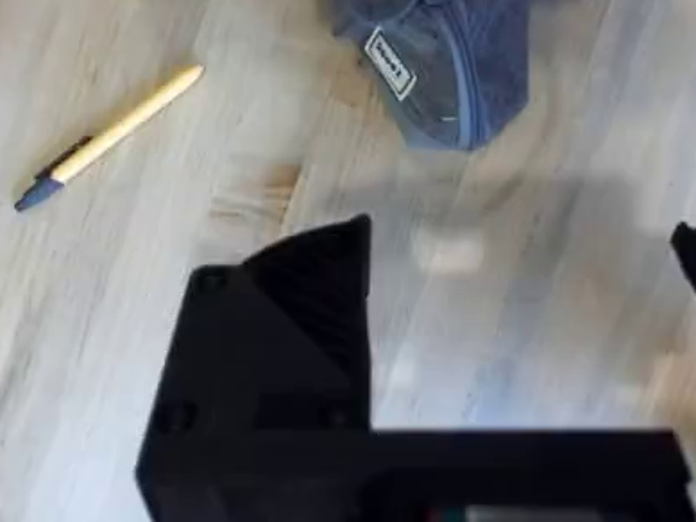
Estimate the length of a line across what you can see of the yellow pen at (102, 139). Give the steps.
Actual size ~ 14.5 cm
Endpoints: (15, 208), (195, 67)
Apparent size = sqrt((195 - 15)**2 + (208 - 67)**2) = 229 px
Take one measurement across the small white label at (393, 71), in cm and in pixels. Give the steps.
Actual size ~ 3.7 cm
Endpoints: (368, 38), (410, 92)
Apparent size = sqrt((410 - 368)**2 + (92 - 38)**2) = 68 px
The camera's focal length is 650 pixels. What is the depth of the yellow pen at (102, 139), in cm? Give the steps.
Distance = focal length * actual size / apparent size = 650 * 14.5 / 229 = 41.2 cm
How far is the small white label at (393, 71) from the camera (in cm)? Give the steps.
Distance = focal length * actual size / apparent size = 650 * 3.7 / 68 = 35.4 cm
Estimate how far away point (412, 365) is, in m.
0.38
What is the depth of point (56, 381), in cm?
40.6
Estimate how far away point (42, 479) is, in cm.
40.3
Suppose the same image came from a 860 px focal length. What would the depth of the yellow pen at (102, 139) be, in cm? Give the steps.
Distance = focal length * actual size / apparent size = 860 * 14.5 / 229 = 54.5 cm
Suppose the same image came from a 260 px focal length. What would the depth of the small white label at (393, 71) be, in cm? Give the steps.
Distance = focal length * actual size / apparent size = 260 * 3.7 / 68 = 14.1 cm
